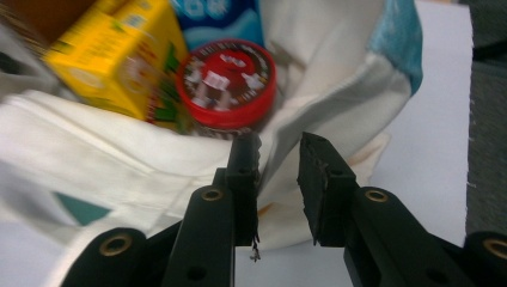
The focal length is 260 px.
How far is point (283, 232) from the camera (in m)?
0.18
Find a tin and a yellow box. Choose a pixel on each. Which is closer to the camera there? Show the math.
Tin: pixel (231, 84), depth ≈ 16.1 cm
Yellow box: pixel (112, 59), depth ≈ 12.9 cm
Comparison: 12.9 < 16.1
Answer: yellow box
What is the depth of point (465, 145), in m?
0.21
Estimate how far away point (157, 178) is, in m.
0.16
